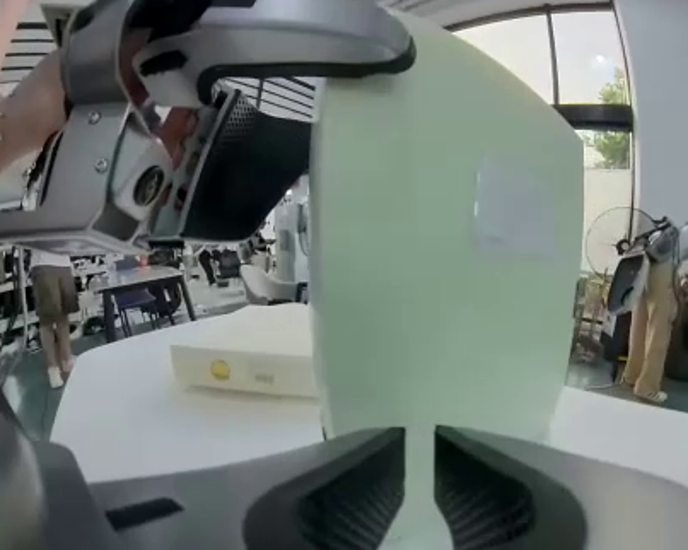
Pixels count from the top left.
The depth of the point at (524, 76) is 2.312 m.
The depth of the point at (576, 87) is 1.883 m.
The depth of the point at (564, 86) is 1.985 m.
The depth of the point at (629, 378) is 0.986 m.
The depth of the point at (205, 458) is 0.221 m.
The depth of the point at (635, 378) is 0.945 m.
